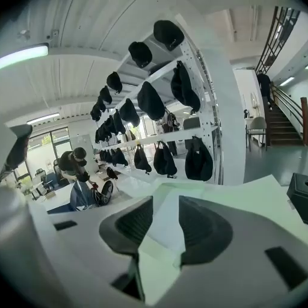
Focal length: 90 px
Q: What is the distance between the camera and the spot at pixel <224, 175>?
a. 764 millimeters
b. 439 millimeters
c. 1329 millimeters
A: a
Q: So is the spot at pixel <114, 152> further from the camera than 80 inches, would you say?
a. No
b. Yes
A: a
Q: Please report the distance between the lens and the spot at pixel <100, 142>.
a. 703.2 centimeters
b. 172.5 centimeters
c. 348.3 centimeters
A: b
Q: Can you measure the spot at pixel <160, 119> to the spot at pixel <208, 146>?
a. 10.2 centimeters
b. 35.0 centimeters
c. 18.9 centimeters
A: b
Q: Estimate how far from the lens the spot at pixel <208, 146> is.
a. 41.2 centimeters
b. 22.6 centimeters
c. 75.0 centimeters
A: a
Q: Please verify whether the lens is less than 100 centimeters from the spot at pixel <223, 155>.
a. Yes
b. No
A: a
